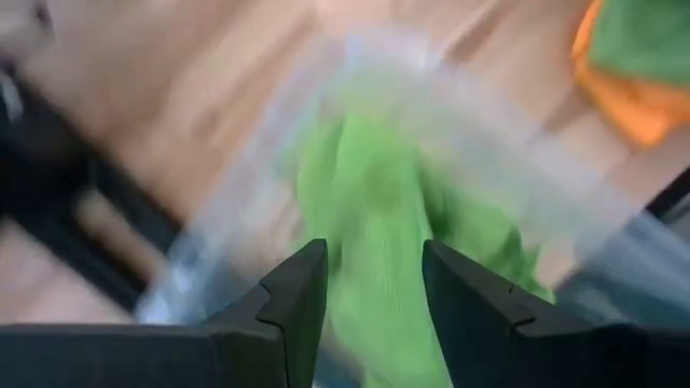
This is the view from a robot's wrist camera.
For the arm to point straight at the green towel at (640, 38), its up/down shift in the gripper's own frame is 78 mm up.
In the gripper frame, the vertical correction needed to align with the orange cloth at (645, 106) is 29 mm up.
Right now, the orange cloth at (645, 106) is 305 mm from the gripper tips.
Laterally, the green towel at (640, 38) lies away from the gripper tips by 199 mm to the right.
